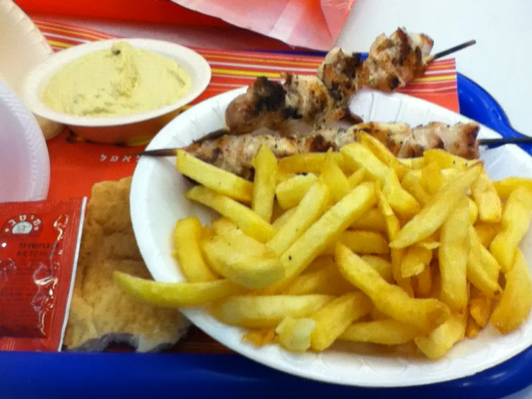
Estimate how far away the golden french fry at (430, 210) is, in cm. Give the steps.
Endpoints: (481, 162), (401, 249)
True size ~ 5.1 cm
Size in the image = sqrt((481 - 401)**2 + (249 - 162)**2) = 118 px
Focal length ~ 600 px
Depth = focal length * true size / size in the image = 600 * 5.1 / 118 = 25.9 cm
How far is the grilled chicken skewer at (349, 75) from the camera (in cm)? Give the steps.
Endpoints: (228, 131), (474, 40)
True size ~ 16.9 cm
Size in the image = sqrt((474 - 228)**2 + (131 - 40)**2) = 262 px
Depth = focal length * true size / size in the image = 600 * 16.9 / 262 = 38.7 cm
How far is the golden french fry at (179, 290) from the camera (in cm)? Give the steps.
Endpoints: (115, 280), (243, 290)
True size ~ 5.5 cm
Size in the image = sqrt((243 - 115)**2 + (290 - 280)**2) = 128 px
Depth = focal length * true size / size in the image = 600 * 5.5 / 128 = 25.8 cm
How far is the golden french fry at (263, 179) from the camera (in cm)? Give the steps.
Endpoints: (264, 144), (263, 219)
True size ~ 3.7 cm
Size in the image = sqrt((264 - 263)**2 + (219 - 144)**2) = 75 px
Depth = focal length * true size / size in the image = 600 * 3.7 / 75 = 29.6 cm
